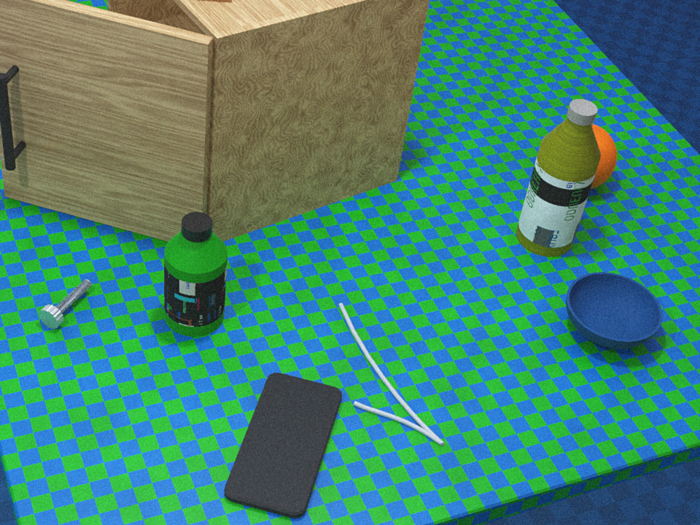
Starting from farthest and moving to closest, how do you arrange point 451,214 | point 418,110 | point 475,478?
point 418,110 > point 451,214 > point 475,478

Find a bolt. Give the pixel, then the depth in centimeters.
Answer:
(55,313), 118.1 centimeters

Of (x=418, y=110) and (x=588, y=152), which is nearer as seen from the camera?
(x=588, y=152)

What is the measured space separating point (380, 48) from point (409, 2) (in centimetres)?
5.8

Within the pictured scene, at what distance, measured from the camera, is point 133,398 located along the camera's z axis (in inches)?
44.89

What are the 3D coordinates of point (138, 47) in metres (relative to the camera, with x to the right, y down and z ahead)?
(-0.205, -0.208, 1.139)

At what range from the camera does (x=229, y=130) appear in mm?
1211

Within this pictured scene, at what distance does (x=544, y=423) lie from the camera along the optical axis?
3.858ft

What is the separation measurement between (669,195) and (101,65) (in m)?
0.72

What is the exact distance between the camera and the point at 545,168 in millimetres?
1288

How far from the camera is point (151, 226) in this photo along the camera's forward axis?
1294 millimetres

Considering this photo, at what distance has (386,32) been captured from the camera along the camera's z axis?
1.25 m

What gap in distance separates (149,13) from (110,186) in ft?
0.74

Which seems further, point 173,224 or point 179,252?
point 173,224

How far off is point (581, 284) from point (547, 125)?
326mm

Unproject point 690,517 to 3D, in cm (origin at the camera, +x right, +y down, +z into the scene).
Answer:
(59.7, 44.7, 206.5)

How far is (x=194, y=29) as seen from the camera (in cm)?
136.7

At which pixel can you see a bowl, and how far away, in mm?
[613,310], 1300 mm

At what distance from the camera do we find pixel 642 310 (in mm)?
1289
